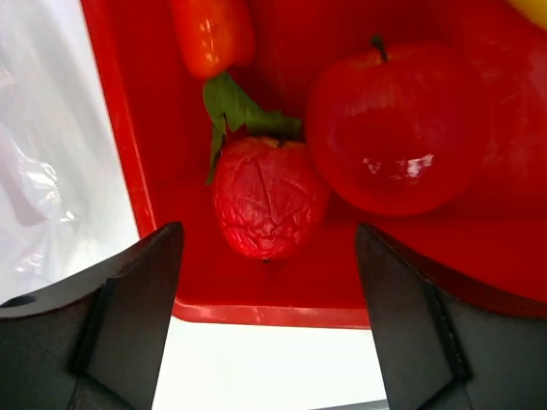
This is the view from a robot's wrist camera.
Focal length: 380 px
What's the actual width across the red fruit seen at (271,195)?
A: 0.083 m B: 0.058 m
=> B: 0.058 m
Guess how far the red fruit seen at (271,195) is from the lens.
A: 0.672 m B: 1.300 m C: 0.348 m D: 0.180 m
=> D: 0.180 m
